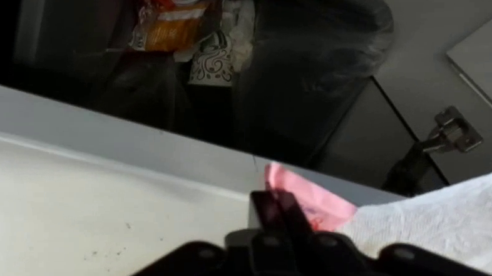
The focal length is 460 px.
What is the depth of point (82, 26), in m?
0.55
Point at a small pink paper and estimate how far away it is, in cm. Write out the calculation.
Pixel: (319, 200)
Edge pixels: (265, 179), (345, 223)
Span in the image = sqrt((345 - 265)^2 + (223 - 179)^2) = 91 px
Real span ≈ 3.6 cm
Depth = focal length * real span / span in the image = 460 * 3.6 / 91 = 18.2 cm
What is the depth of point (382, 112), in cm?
51.4
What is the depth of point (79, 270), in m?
0.26
